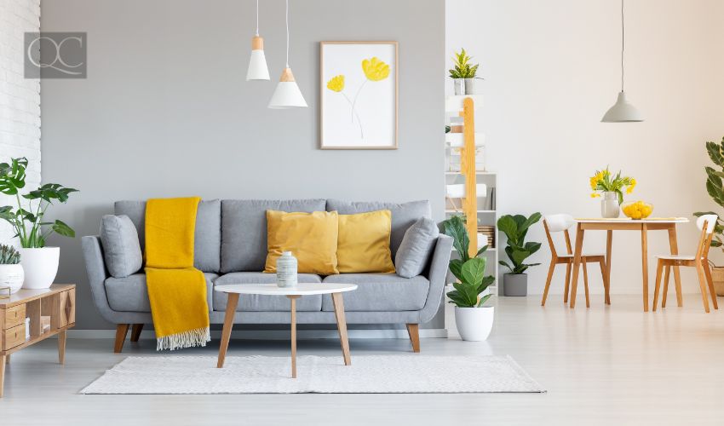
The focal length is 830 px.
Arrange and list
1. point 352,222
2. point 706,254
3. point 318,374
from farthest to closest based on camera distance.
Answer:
point 706,254 > point 352,222 > point 318,374

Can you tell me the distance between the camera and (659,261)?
23.7 feet

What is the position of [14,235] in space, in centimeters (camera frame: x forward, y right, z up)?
(500, -209, -14)

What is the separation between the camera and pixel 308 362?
4.55m

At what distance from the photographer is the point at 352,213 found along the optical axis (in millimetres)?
5434

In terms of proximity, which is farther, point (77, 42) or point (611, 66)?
point (611, 66)

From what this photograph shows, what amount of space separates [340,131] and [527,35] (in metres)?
3.79

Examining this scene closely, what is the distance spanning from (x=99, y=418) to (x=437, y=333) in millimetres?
2725

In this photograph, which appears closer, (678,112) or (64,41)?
(64,41)

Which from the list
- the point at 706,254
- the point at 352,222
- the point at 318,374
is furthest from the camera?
the point at 706,254

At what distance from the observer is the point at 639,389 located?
12.8ft

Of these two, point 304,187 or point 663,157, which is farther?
point 663,157

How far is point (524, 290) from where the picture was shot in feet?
27.7

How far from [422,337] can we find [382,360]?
97 cm

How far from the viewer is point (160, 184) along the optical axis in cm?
561

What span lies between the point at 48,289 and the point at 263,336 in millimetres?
1482

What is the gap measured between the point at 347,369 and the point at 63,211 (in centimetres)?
242

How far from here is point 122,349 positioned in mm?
5070

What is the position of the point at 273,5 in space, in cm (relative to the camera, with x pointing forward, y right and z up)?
(563, -60, 141)

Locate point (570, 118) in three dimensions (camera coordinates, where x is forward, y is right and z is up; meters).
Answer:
(8.63, 2.17, 0.98)

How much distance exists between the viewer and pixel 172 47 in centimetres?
561

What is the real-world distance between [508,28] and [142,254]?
4990 millimetres

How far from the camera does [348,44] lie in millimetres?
5613
